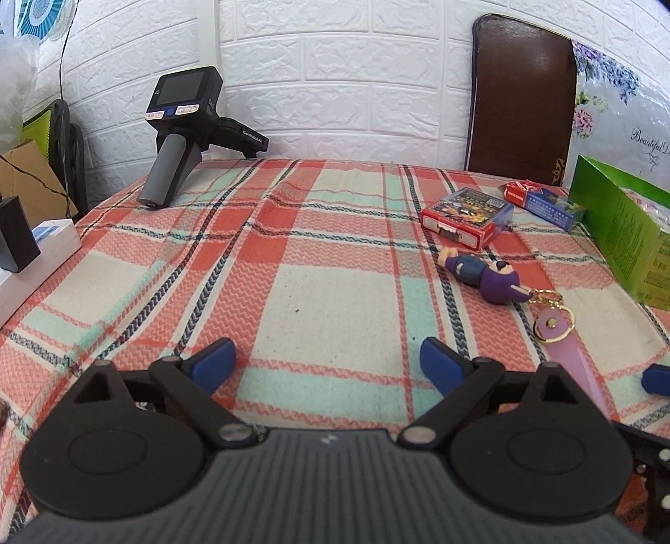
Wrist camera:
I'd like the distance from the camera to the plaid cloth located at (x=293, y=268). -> Roughly 20.7 cm.
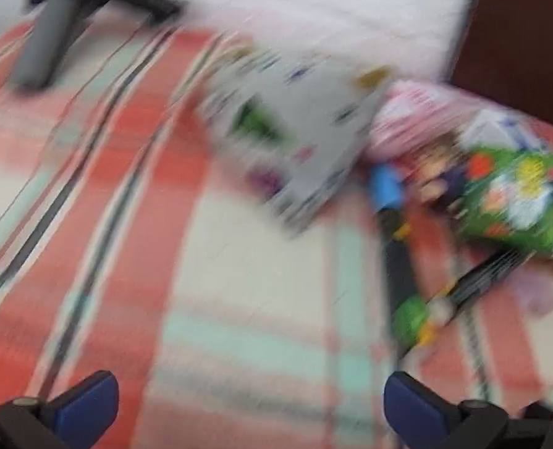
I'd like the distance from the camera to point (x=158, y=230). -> Roughly 23.6 cm.
